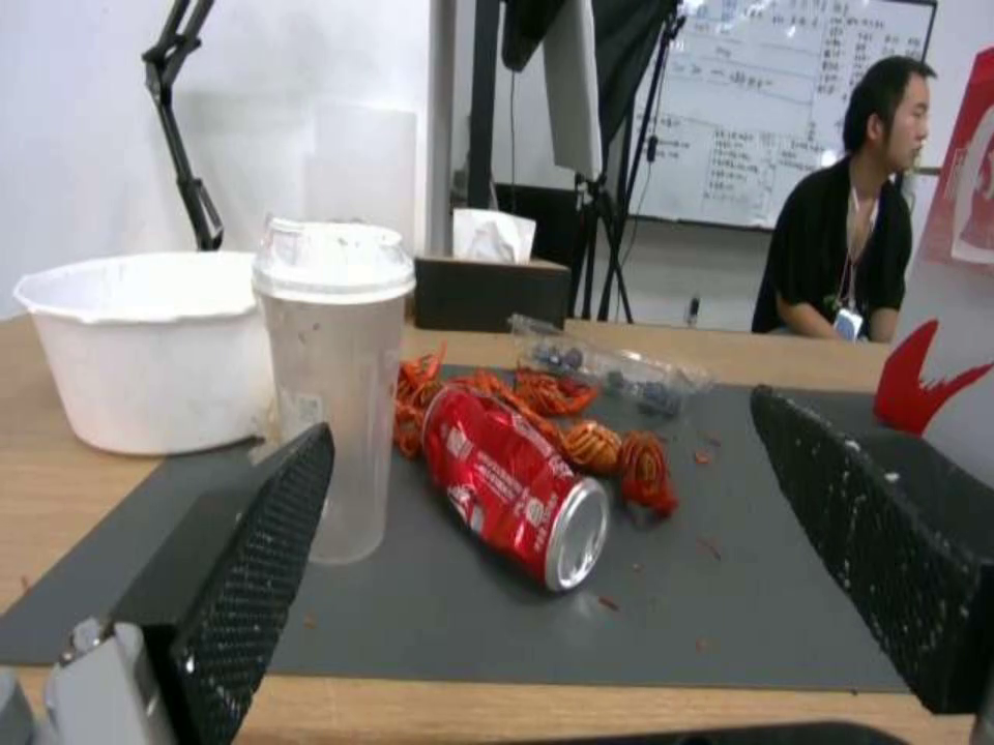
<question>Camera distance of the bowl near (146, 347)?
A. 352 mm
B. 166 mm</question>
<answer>A. 352 mm</answer>
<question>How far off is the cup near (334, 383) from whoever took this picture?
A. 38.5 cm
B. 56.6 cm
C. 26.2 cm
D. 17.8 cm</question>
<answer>C. 26.2 cm</answer>
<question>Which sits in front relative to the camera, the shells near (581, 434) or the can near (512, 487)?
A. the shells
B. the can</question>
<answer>B. the can</answer>
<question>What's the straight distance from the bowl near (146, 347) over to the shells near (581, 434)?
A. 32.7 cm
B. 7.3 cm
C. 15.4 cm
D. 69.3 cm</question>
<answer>A. 32.7 cm</answer>
